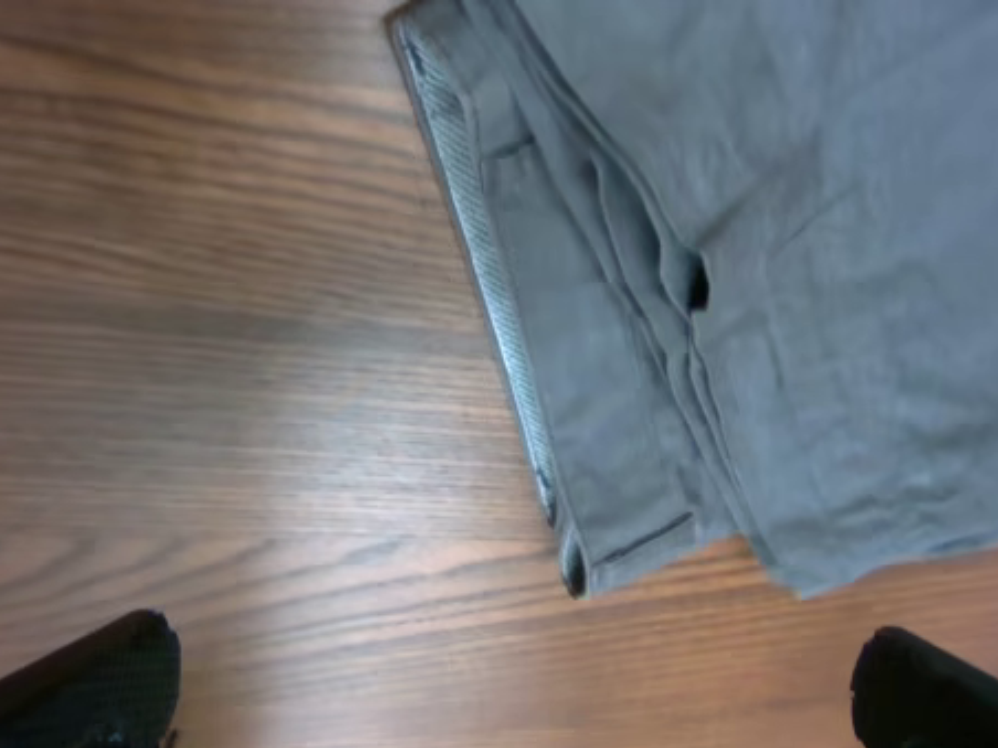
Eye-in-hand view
fingertip distance (the grey cloth near (835, 217)) ... 197mm
